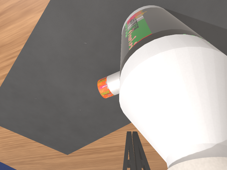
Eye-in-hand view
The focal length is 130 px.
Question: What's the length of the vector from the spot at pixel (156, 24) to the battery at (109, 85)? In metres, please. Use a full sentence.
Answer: A string stretched from the spot at pixel (156, 24) to the battery at (109, 85) would measure 0.118 meters.

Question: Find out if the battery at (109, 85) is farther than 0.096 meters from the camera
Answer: yes

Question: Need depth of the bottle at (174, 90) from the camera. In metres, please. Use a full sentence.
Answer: From where the picture was taken, the bottle at (174, 90) is about 0.056 meters away.

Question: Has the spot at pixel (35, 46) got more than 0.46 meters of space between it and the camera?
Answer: no

